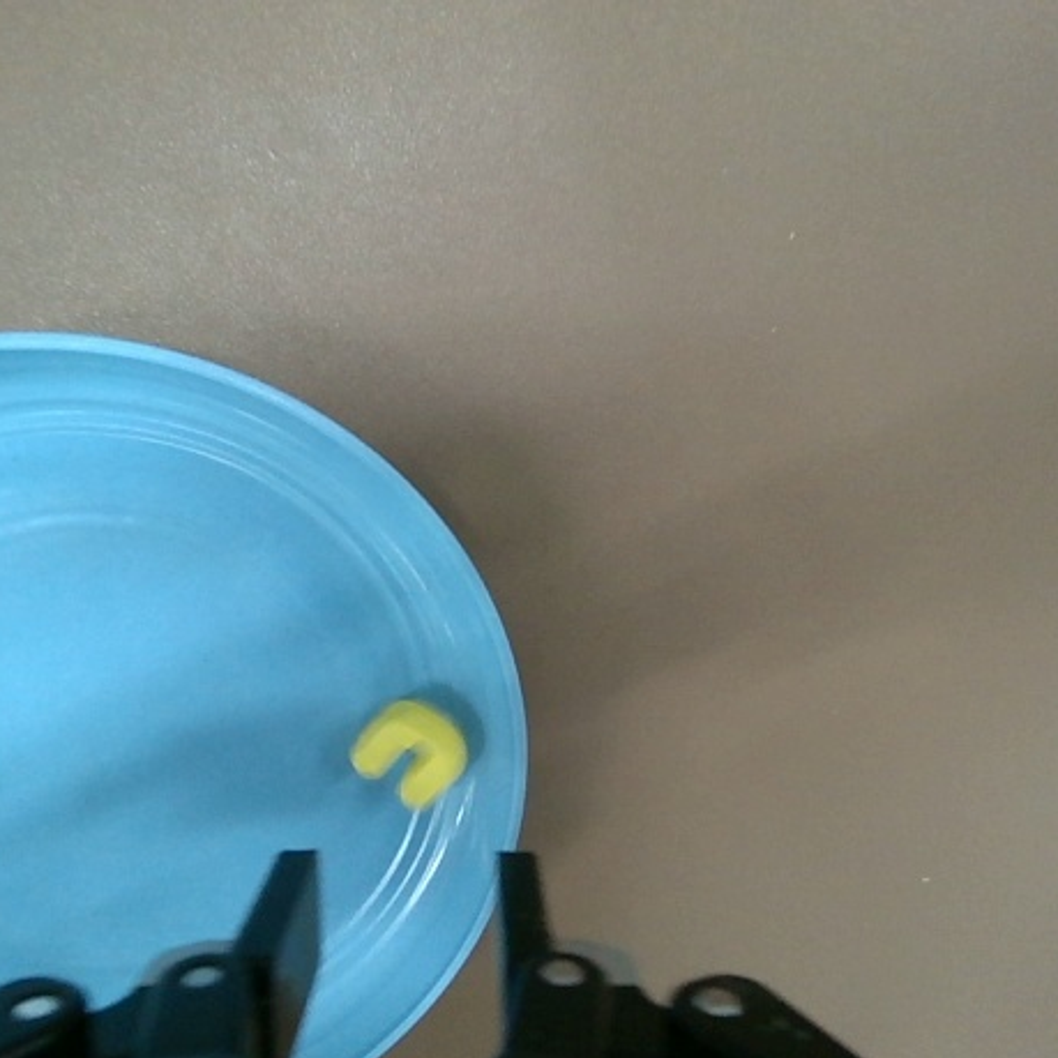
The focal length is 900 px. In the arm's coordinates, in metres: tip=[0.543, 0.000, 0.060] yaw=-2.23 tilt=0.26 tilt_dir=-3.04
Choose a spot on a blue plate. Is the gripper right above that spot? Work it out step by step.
Blue plate: pixel (97, 554)
Going straight down, the gripper lands at: (378, 771)
Error right in the image ≈ -0.059 m
Error up in the image ≈ 0.054 m
Image right, in the arm's axes = (cos(yaw), sin(yaw)) = (cos(-2.23), sin(-2.23)) = (-0.612, -0.790)
Image up, in the arm's axes = (-sin(yaw), cos(yaw)) = (0.790, -0.612)
Move = error right × image right + error up × image up = -0.059 × (-0.612, -0.790) + 0.054 × (0.790, -0.612) = (0.079, 0.014) m
Goal = tip + move = (0.543, 0.000) + (0.079, 0.014) = (0.622, 0.014) m
Length of the move = √(0.079² + 0.014²) = 0.080 m
Lined up (within 0.02 m)? 0.080 ≥ 0.02, so no
